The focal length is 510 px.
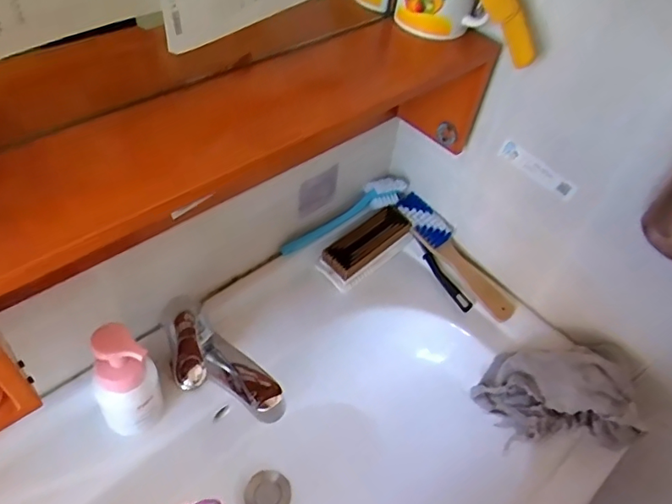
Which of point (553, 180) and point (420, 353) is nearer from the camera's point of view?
point (553, 180)

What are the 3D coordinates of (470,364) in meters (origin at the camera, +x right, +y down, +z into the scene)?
(0.180, 0.151, 0.686)

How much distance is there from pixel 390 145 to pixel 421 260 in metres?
0.18

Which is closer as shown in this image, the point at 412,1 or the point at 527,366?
the point at 412,1

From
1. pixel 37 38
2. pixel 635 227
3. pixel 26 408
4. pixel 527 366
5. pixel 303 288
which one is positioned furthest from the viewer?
pixel 303 288

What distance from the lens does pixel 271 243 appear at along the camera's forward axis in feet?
2.19

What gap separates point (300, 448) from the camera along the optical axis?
2.276 feet

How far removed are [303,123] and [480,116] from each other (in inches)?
10.66

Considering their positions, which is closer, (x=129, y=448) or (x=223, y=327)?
(x=129, y=448)

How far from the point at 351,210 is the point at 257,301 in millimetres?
187

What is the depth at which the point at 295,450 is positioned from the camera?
69.2cm

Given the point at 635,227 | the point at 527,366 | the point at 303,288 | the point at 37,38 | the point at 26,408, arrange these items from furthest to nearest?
the point at 303,288
the point at 527,366
the point at 635,227
the point at 26,408
the point at 37,38

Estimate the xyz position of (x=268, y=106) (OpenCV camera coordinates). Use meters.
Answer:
(-0.059, -0.128, 0.451)

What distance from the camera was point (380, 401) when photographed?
70.6 cm

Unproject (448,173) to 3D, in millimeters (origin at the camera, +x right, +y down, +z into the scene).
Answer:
(151, -105, 690)

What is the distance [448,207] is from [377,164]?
125 mm

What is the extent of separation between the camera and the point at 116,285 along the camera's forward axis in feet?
1.76

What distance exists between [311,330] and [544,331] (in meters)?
0.32

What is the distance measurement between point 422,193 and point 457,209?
0.215 ft

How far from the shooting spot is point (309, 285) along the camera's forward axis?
0.71 metres

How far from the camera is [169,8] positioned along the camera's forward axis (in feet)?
1.18

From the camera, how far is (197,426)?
610 mm

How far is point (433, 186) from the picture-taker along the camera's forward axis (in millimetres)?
731
